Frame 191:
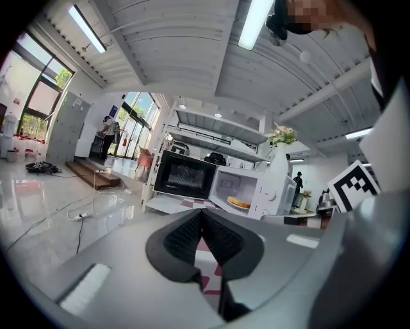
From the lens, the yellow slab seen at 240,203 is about 1.5 feet away.
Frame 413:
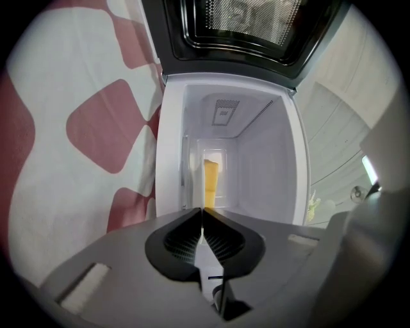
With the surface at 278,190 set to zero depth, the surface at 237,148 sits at 0.7 feet.
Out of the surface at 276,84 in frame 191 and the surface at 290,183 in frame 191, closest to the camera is the surface at 290,183 in frame 191.
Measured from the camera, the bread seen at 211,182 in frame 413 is 0.4 feet away.
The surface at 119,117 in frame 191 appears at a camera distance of 11.2 feet.
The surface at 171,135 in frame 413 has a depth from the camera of 0.4 feet.
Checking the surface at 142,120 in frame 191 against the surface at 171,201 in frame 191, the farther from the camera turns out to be the surface at 142,120 in frame 191.
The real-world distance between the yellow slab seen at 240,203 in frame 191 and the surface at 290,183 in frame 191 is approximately 0.8 feet.
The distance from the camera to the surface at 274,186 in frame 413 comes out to 0.5 feet.
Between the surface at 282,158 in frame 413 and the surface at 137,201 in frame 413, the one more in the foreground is the surface at 137,201 in frame 413.
